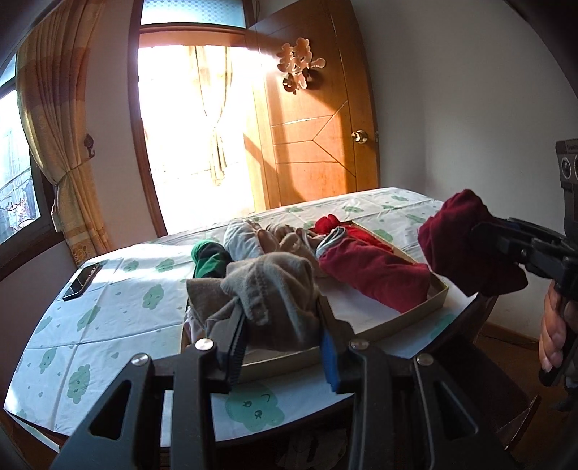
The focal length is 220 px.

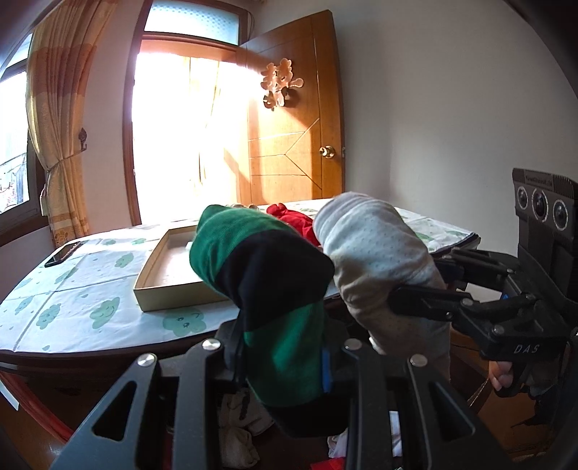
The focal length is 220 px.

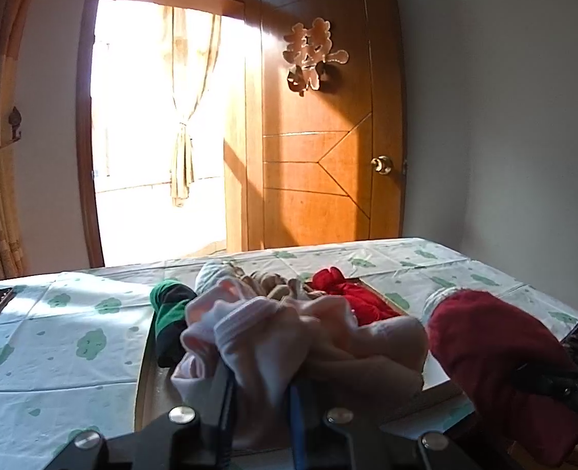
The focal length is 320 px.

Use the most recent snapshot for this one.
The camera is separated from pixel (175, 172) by 284.7 cm.
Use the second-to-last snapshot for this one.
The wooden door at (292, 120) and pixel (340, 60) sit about 46.3 cm from each other.
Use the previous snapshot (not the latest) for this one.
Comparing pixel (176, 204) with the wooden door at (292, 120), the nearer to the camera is the wooden door at (292, 120).
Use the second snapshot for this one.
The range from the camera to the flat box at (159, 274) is 29.6 cm.
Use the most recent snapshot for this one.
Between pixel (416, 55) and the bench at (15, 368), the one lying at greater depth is pixel (416, 55).
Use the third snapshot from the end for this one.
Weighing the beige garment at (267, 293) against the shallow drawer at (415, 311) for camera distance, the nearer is the beige garment.
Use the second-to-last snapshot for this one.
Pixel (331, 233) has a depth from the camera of 14.5 cm.
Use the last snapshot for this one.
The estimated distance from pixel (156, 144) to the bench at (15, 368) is 285.9 cm.
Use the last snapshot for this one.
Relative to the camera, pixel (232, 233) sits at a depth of 175.7 cm.
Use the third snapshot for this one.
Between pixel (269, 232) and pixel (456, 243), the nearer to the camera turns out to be pixel (456, 243).
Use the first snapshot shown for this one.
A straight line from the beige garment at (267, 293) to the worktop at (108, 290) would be 44.1 cm long.
